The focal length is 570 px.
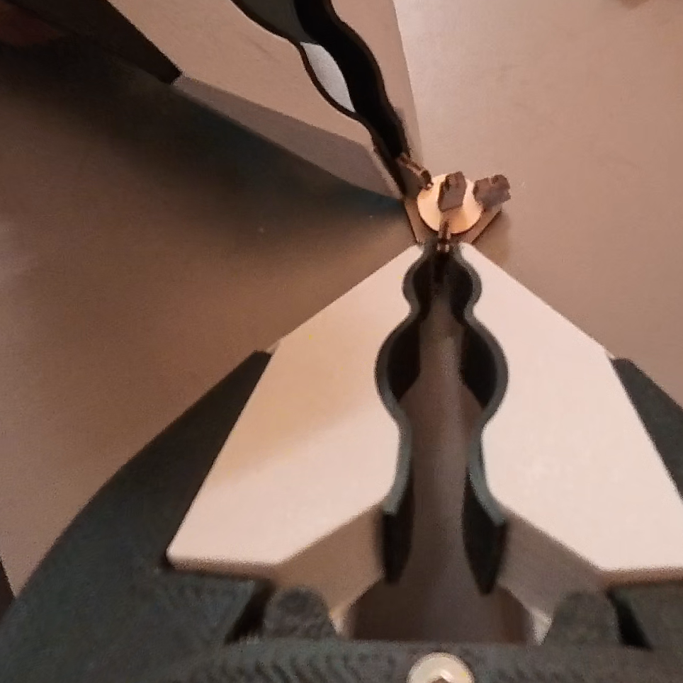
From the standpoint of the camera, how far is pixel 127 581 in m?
0.070

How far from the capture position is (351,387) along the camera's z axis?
90 millimetres

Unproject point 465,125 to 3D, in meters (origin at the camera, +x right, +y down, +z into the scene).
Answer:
(0.040, -0.067, 0.164)

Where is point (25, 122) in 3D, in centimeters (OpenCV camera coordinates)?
(-9.0, -6.7, 18.7)

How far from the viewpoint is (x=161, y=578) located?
70 millimetres

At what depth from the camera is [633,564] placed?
6.1cm

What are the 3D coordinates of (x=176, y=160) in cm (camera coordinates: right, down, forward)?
(-4.5, -5.5, 17.7)

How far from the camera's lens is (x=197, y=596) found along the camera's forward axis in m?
0.067

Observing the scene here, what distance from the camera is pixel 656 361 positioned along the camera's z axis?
0.143m

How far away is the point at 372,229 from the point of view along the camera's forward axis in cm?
16.3

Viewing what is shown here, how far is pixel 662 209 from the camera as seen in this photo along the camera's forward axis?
0.150m

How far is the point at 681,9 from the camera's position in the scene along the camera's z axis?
0.158 meters
